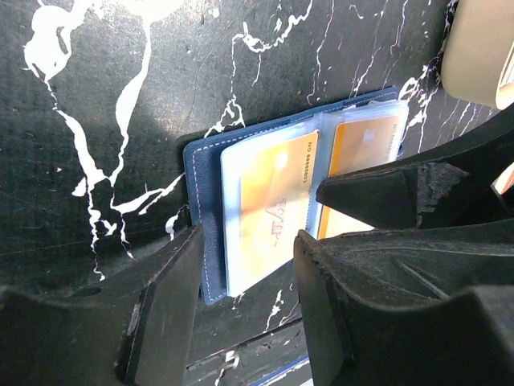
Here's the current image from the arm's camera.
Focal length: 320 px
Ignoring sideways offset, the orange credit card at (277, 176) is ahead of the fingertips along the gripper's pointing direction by 1.3 inches.
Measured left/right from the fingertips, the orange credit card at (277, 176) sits 0.6 inches right.
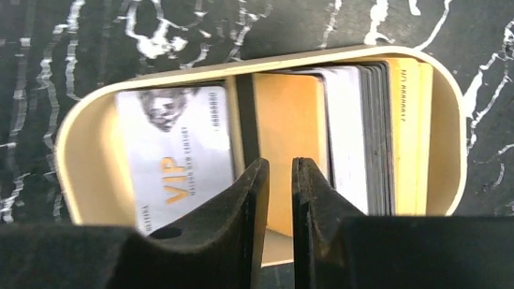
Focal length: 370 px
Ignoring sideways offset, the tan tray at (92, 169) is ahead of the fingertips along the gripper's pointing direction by 0.7 inches.
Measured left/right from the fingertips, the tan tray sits 3.8 inches left.
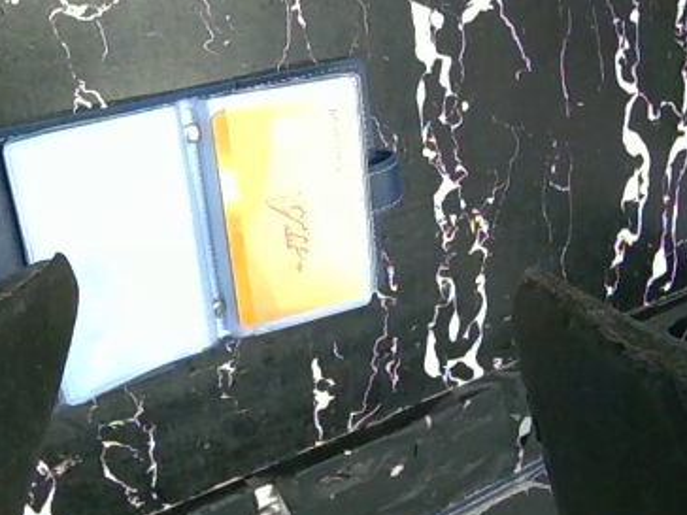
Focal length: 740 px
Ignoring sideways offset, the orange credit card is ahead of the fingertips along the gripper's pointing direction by 4.2 inches.
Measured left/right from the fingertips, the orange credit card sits 0.1 inches left.
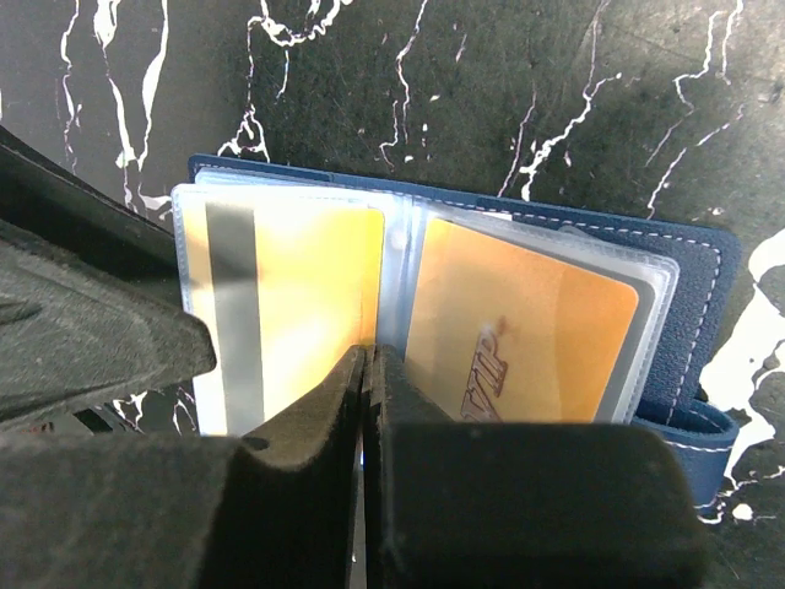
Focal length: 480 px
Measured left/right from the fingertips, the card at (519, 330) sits 1.5 inches right.
